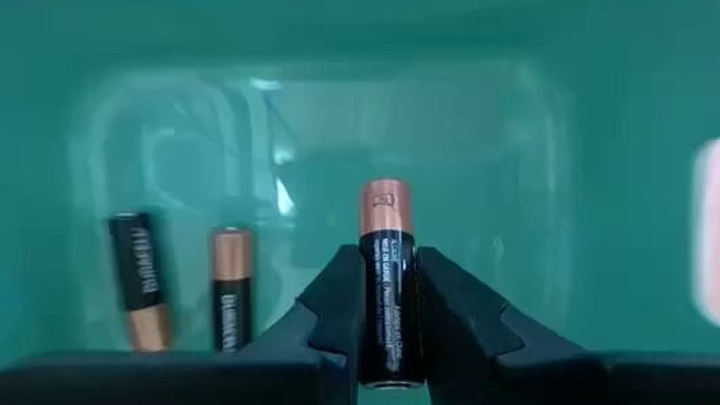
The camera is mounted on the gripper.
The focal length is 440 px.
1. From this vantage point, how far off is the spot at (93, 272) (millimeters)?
149 mm
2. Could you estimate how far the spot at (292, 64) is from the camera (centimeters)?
15.4 cm
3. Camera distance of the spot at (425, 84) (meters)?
0.160 m
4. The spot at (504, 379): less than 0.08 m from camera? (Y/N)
Y
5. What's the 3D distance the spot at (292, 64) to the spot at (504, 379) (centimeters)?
12.8 cm
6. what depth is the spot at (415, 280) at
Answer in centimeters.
9.7 cm
